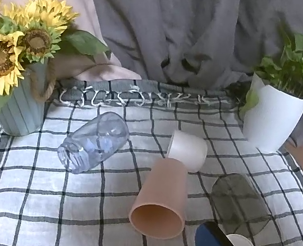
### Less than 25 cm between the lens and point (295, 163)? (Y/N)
N

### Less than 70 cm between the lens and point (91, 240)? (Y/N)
Y

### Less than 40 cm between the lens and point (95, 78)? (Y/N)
N

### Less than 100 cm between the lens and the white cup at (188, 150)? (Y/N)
Y

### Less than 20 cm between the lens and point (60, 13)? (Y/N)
N

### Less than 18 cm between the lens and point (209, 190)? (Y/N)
N

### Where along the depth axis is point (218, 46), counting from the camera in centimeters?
54 cm from the camera.

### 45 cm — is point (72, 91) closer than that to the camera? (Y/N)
N

